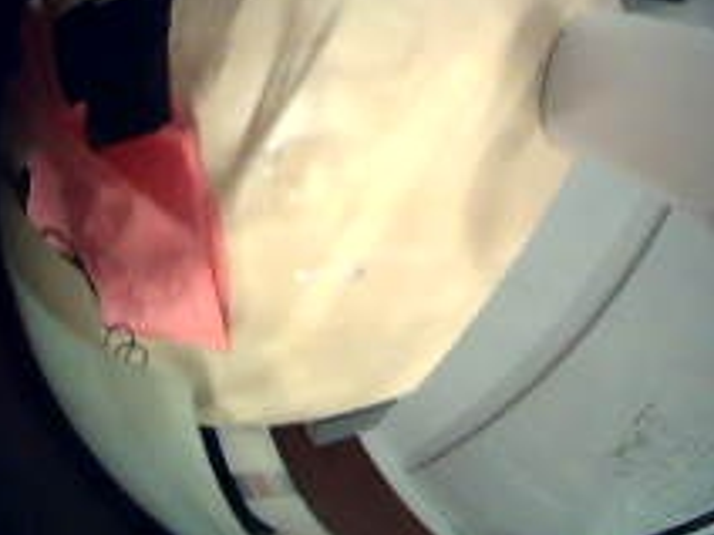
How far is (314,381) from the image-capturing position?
1.119 ft

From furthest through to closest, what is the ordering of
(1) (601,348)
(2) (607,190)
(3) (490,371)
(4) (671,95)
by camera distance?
1. (3) (490,371)
2. (1) (601,348)
3. (2) (607,190)
4. (4) (671,95)

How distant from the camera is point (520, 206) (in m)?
0.253

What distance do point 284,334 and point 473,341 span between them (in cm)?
85.6

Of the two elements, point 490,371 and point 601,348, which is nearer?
point 601,348

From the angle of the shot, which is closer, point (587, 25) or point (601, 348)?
point (587, 25)

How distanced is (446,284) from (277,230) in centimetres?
20.4

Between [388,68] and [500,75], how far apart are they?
0.311 feet

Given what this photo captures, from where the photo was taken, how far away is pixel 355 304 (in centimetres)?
25.5

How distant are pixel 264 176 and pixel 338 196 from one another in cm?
4.8

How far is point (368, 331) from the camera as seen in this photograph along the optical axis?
0.983 ft

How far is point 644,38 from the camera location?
0.143ft

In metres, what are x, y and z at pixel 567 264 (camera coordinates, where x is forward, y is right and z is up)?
(0.597, 0.603, -0.040)

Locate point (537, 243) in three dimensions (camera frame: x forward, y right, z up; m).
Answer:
(0.669, 0.551, 0.037)

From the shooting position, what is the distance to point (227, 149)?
0.410ft

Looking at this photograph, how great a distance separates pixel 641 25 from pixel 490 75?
0.146 meters

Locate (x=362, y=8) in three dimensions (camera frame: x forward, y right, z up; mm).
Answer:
(85, -10, 124)

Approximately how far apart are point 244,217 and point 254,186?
0.070 ft

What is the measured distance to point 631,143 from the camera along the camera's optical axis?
9.5cm

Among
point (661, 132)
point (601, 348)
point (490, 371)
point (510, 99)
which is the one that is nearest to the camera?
point (661, 132)

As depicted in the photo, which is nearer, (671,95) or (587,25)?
(671,95)

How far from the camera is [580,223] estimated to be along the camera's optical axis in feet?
1.772

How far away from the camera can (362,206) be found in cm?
17.8
